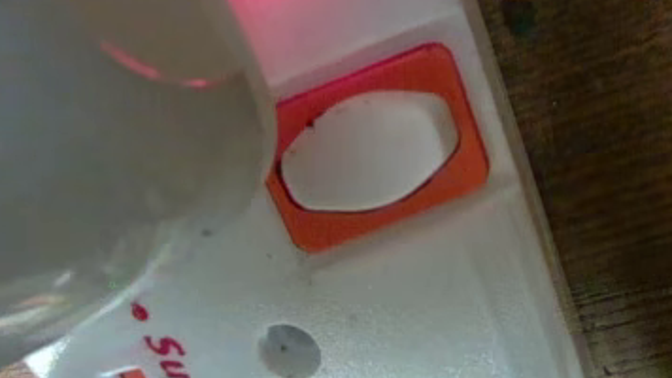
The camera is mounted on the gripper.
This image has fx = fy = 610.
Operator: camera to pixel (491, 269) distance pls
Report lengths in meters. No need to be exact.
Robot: approximately 0.07 meters
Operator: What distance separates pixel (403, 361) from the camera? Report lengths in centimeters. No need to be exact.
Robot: approximately 7 centimeters
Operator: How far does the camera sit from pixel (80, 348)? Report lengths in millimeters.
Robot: approximately 79 millimeters
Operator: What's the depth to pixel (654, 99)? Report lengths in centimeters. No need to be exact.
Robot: approximately 7 centimeters
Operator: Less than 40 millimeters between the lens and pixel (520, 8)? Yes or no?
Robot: no
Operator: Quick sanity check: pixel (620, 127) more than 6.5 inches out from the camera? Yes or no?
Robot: no
